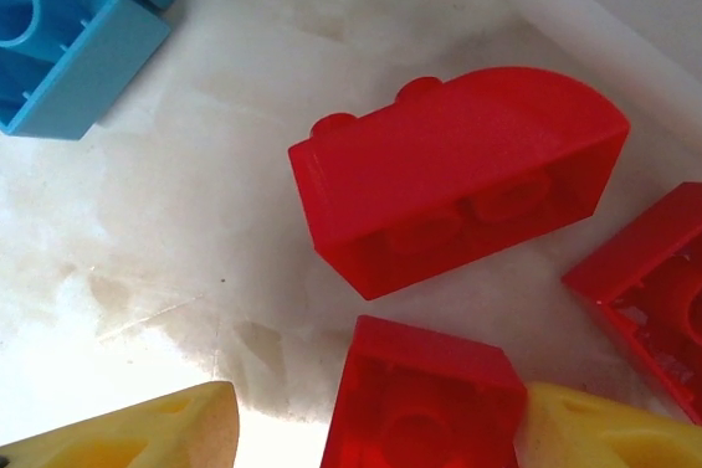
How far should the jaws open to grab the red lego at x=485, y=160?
47 millimetres.
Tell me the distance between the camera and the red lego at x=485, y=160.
70 millimetres.
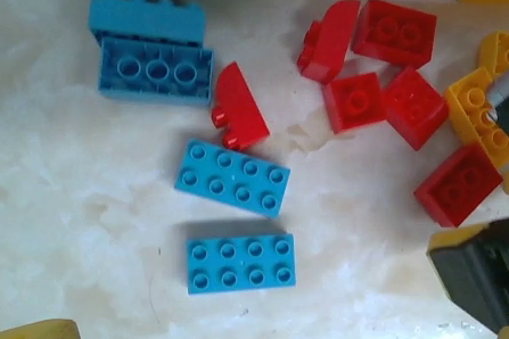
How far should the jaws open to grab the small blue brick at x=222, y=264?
31 millimetres.
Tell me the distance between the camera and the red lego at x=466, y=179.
296 millimetres.
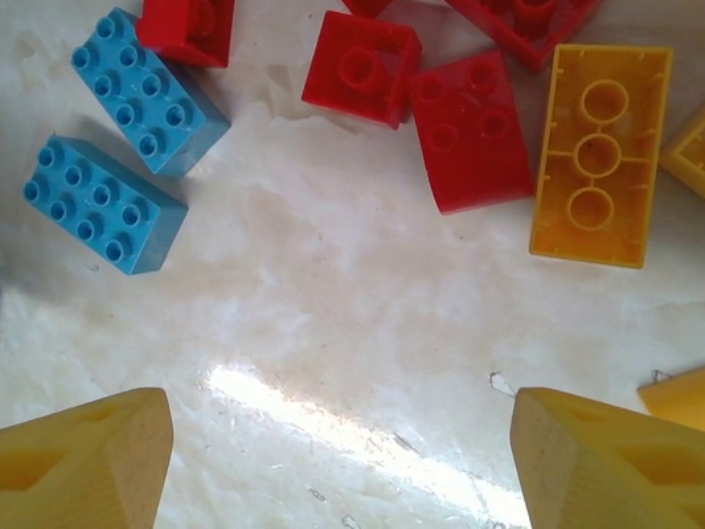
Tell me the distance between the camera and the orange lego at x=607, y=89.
152 millimetres.
